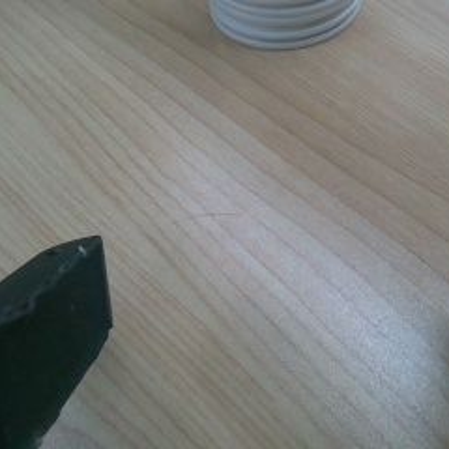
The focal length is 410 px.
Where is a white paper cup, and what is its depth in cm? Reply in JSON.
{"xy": [268, 23], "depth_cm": 17.0}
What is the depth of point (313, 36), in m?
0.176
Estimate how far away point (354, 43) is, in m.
0.179
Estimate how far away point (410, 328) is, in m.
0.116
